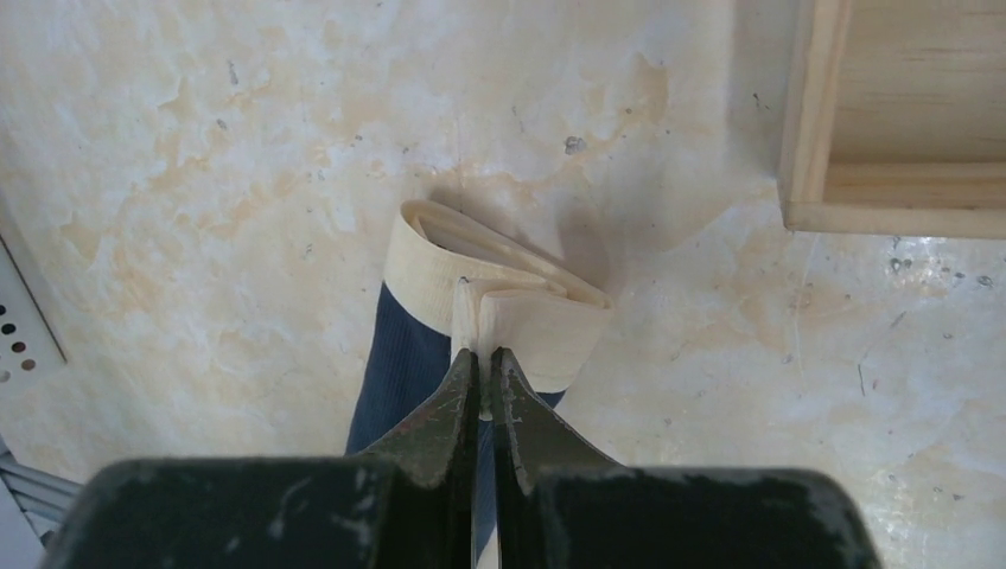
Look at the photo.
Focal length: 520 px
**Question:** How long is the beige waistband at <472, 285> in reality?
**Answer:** Around 8.9 cm long.

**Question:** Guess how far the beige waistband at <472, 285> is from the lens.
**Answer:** Approximately 15.5 cm.

